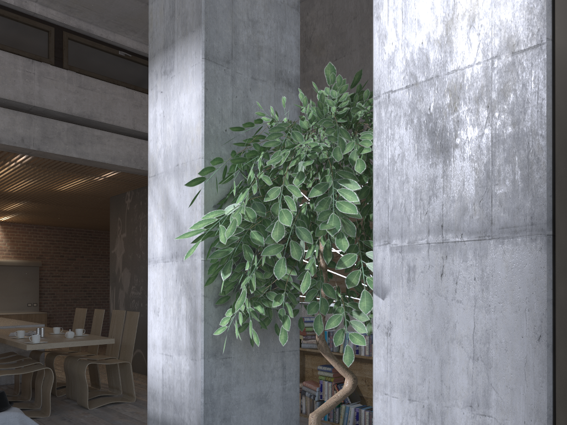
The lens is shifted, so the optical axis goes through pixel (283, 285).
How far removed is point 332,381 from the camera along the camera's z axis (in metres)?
5.39

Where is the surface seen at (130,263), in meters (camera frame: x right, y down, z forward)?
(-2.76, -0.41, 8.78)

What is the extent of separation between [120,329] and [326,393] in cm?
320

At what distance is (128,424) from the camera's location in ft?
17.6

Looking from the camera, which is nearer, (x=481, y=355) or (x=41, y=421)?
(x=481, y=355)

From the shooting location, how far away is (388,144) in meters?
1.16

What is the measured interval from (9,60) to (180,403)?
19.7 ft

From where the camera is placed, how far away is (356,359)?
5.47 metres

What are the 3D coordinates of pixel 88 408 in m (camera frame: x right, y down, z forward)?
(-2.41, 1.51, 5.99)

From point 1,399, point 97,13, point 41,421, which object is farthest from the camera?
point 97,13

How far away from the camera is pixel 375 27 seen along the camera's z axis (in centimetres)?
119

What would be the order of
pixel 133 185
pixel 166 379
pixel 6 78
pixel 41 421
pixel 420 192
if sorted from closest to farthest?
pixel 420 192
pixel 166 379
pixel 41 421
pixel 6 78
pixel 133 185

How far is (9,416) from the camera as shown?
159 inches

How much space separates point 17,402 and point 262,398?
5.72 meters

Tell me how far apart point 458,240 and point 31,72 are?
22.1 feet

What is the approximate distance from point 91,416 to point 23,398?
1.61m

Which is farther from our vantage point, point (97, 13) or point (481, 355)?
point (97, 13)

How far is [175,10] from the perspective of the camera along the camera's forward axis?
1.88 m

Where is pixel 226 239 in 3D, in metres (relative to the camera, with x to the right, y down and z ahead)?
(-0.17, -0.13, 1.41)

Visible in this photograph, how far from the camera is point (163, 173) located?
1.94m

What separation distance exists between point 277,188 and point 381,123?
326 millimetres

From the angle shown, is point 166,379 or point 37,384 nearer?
point 166,379

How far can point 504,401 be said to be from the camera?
0.96 meters
